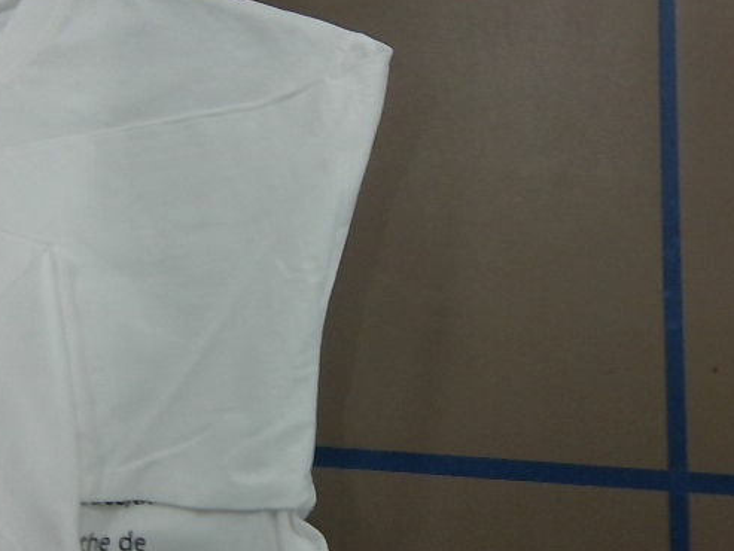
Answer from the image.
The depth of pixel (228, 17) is 0.393 m.
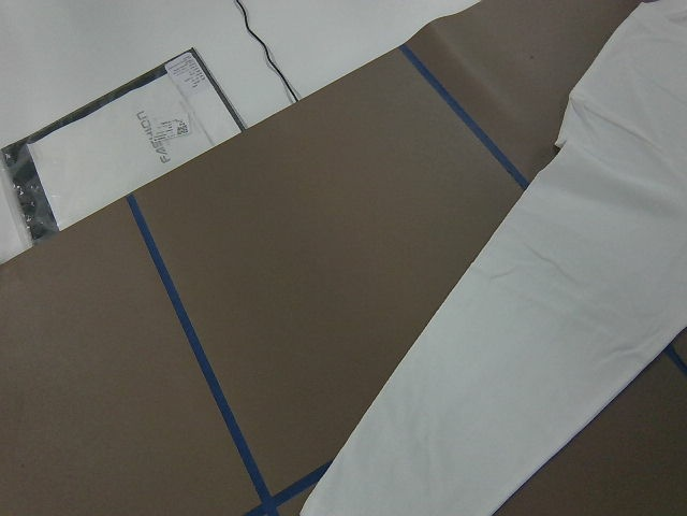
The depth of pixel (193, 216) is 0.596 m.
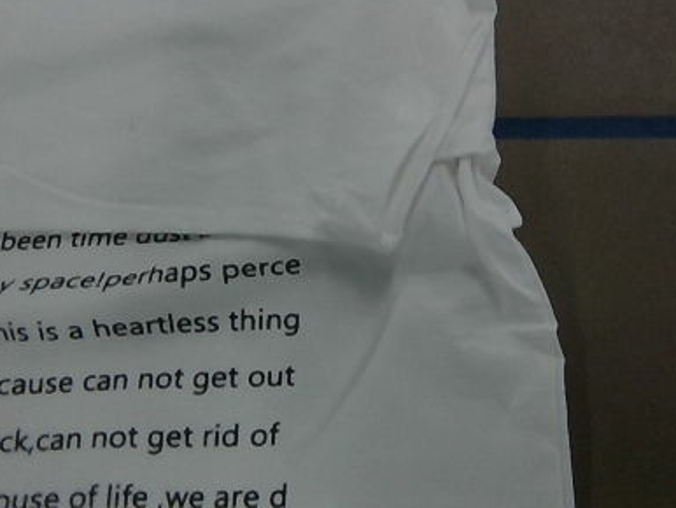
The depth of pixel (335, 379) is 0.319 m.
